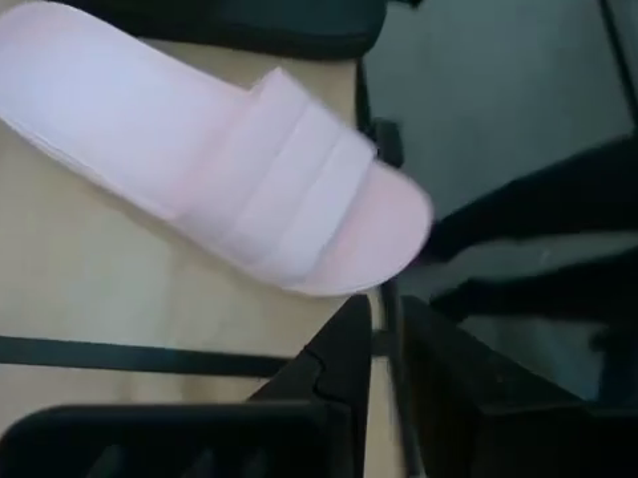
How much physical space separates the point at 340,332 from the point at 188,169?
0.181 m

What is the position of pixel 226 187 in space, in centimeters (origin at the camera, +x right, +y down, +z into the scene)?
(-4.6, -2.6, 22.2)

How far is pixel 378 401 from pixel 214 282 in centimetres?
12.2

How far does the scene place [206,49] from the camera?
28.8cm

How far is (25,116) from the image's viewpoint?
0.226 meters

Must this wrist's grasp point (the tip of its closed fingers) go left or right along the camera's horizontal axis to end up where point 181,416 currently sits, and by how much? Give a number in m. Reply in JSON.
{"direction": "left", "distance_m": 0.029}

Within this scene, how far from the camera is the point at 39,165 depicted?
0.244 m

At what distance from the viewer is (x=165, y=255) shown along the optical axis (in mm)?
250

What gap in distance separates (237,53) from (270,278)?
158 millimetres

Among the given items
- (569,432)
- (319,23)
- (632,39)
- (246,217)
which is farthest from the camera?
(632,39)

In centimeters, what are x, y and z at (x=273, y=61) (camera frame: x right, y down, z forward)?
(-3.1, -12.1, 29.6)

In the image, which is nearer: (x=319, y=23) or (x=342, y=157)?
(x=342, y=157)

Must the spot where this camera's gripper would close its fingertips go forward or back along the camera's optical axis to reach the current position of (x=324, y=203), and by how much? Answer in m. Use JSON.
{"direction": "forward", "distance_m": 0.127}

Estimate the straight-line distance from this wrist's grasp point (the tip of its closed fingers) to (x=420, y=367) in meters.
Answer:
0.025

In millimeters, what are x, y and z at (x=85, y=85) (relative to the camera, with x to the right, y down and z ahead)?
(-125, -83, 240)

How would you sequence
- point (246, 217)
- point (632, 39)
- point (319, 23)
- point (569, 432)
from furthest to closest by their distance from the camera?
point (632, 39) > point (319, 23) > point (246, 217) > point (569, 432)

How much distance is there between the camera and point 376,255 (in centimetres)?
24.3

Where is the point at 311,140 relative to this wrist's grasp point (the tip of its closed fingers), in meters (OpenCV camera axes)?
(-0.021, -0.075, 0.134)

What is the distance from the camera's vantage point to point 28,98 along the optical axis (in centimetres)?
22.9

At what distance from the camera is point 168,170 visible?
0.237 m

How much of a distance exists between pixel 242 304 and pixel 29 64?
169mm

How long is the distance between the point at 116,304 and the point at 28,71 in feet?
0.426

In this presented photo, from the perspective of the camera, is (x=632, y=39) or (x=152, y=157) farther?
(x=632, y=39)

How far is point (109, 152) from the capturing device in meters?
0.232

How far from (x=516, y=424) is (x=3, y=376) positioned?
0.816 ft

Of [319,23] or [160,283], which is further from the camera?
[319,23]

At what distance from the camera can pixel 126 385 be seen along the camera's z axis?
0.228 meters
